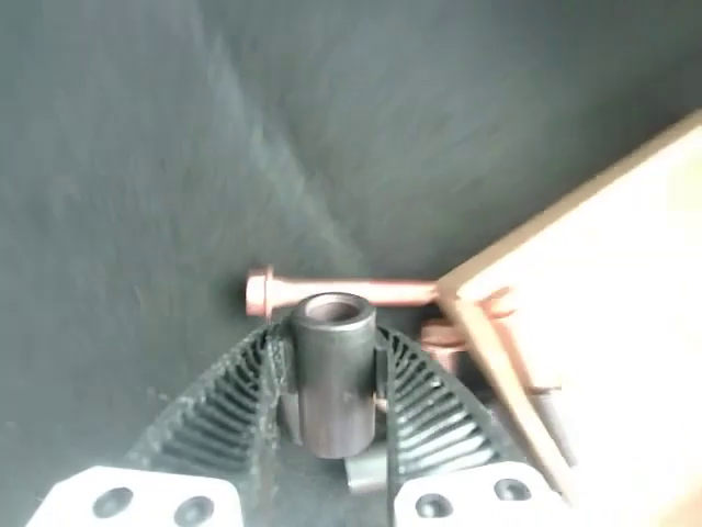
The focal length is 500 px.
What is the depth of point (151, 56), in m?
0.222
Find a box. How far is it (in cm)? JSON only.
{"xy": [593, 286], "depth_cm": 23.1}
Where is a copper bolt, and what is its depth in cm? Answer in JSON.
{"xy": [398, 292], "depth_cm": 21.5}
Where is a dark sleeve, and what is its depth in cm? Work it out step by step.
Pixel: (329, 385)
Edge pixels: (334, 293), (334, 458)
Apparent size = 458 − 293 = 165 px
True size ≈ 4.3 cm
Distance = focal length × true size / apparent size = 500 × 4.3 / 165 = 13.0 cm
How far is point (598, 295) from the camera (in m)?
0.231
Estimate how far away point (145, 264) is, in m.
0.219
